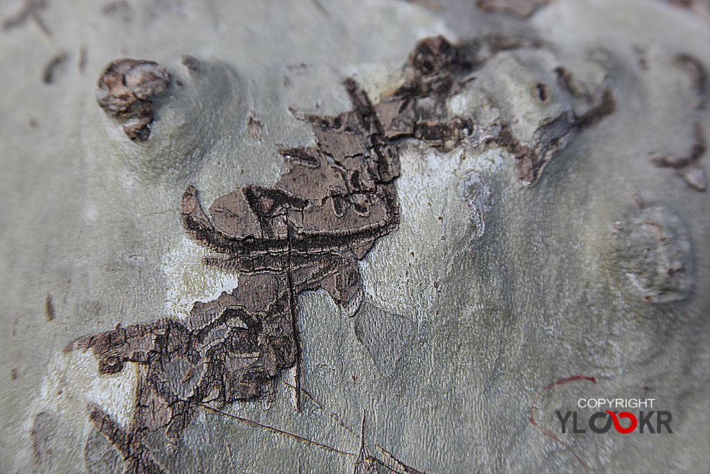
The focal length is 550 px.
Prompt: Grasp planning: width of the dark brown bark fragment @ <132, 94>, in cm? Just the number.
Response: 1.8

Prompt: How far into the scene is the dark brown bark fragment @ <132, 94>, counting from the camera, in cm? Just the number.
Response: 14.5

